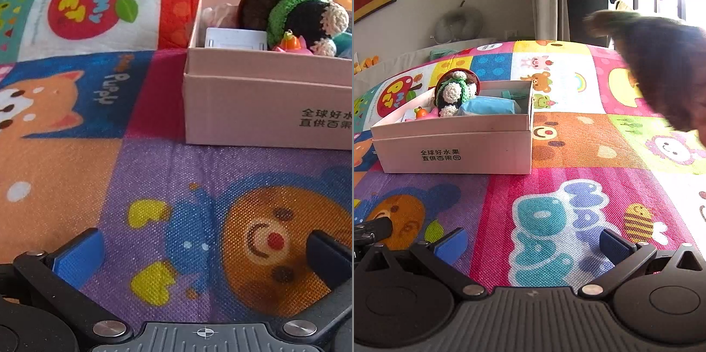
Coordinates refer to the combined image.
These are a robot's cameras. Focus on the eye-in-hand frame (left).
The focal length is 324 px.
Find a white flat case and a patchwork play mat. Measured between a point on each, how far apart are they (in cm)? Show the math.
White flat case: at (236, 39), depth ≈ 23.6 cm
Patchwork play mat: at (160, 173), depth ≈ 19.9 cm
Difference in the image plane ≈ 11.3 cm
Depth difference = 23.6 - 19.9 = 3.7 cm
Straight-line distance = √(difference in the image plane² + depth difference²) = √(11.3² + 3.7²) = 11.9 cm
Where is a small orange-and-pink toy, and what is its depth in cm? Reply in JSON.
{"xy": [290, 42], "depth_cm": 19.9}
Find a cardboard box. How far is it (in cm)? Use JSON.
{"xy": [315, 113], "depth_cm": 20.0}
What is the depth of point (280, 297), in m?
0.13
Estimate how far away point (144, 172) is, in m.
0.20
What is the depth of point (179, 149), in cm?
22.0
